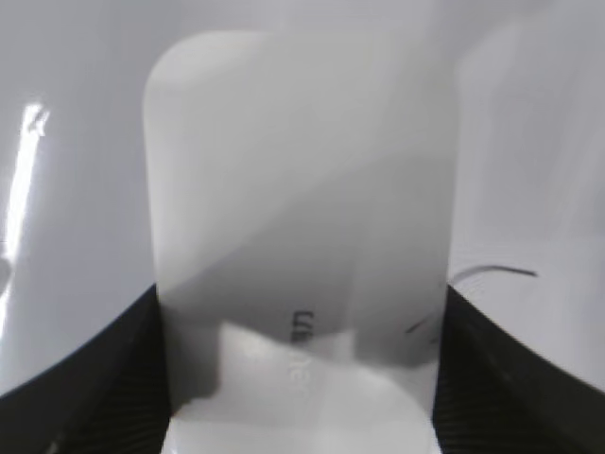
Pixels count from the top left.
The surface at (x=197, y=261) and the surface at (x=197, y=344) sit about 20 millimetres from each other.
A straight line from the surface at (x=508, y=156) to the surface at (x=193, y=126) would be 177 millimetres long.
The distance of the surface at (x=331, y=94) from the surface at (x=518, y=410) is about 60 millimetres.
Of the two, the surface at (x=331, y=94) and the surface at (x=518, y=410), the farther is the surface at (x=331, y=94).
